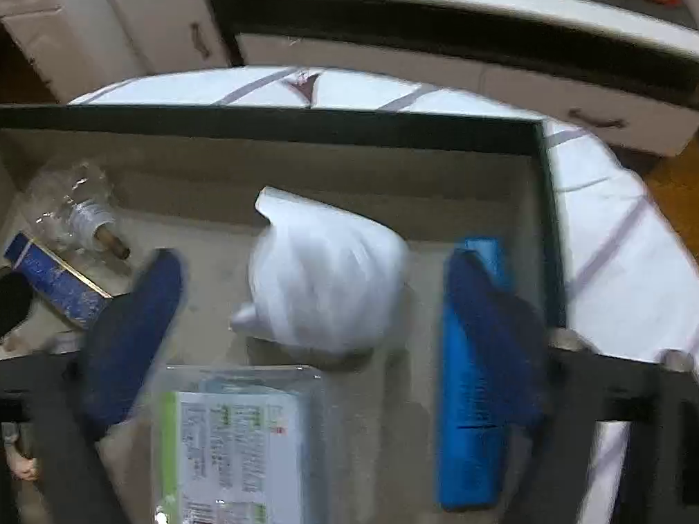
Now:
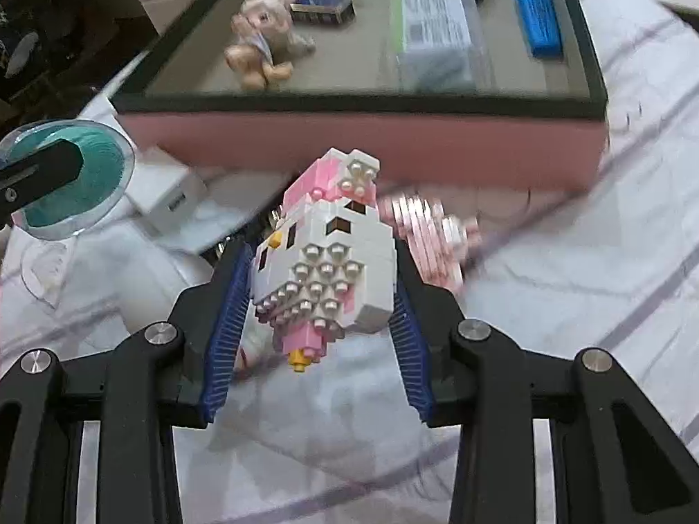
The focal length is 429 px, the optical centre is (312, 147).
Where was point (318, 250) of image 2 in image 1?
out of view
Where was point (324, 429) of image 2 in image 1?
out of view
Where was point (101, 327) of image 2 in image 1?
out of view
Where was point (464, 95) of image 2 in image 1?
out of view
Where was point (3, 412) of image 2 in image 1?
on the gripper
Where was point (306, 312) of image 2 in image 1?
out of view
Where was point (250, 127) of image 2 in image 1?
out of view
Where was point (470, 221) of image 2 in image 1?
out of view
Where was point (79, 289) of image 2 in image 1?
out of view
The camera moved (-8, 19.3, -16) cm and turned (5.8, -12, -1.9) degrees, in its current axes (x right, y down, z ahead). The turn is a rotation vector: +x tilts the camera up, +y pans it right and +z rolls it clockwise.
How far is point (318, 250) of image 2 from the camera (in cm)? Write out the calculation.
Match in image 1: out of view, so can't triangulate
Estimated depth ≈ 9.0 cm
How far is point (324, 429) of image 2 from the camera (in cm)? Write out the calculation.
Match in image 1: out of view, so can't triangulate
Estimated depth ≈ 14.2 cm
